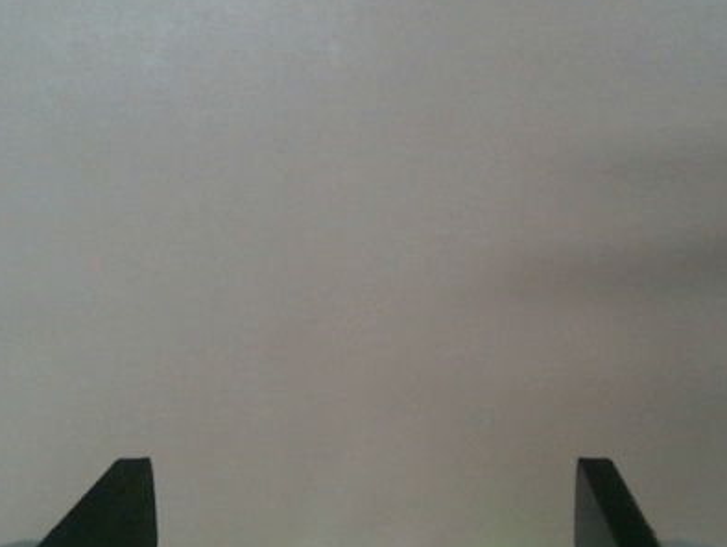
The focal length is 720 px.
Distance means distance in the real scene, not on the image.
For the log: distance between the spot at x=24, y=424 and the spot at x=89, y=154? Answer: 28.0 cm
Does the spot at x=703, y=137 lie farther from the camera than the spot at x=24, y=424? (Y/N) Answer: N
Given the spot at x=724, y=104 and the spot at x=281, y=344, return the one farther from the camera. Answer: The spot at x=281, y=344
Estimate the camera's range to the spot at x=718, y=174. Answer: 59.0 cm
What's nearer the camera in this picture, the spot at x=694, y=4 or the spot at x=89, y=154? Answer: The spot at x=694, y=4
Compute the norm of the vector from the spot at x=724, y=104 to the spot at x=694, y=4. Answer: 8.6 cm
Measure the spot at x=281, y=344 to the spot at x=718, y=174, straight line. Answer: 41.8 cm
